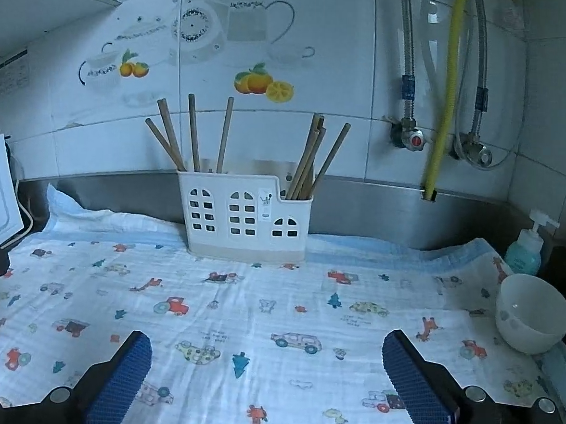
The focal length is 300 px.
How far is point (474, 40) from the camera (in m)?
0.304
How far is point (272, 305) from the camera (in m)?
0.370
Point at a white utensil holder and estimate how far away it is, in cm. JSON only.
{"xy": [237, 218], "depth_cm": 42.1}
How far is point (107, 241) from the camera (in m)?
0.503
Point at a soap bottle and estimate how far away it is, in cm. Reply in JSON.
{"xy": [518, 255], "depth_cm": 33.7}
